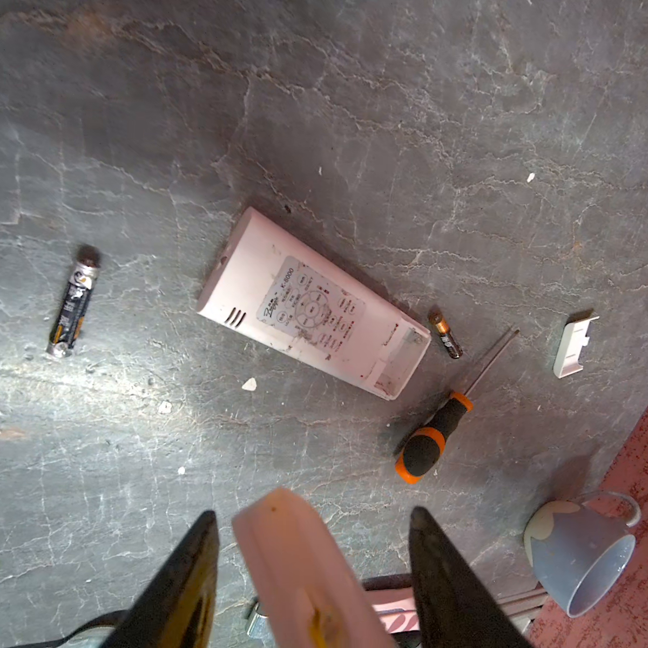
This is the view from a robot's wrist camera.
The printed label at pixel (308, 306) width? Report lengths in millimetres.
34 millimeters
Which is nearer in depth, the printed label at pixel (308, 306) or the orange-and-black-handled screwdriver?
the printed label
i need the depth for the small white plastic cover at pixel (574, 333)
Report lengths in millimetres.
355 millimeters
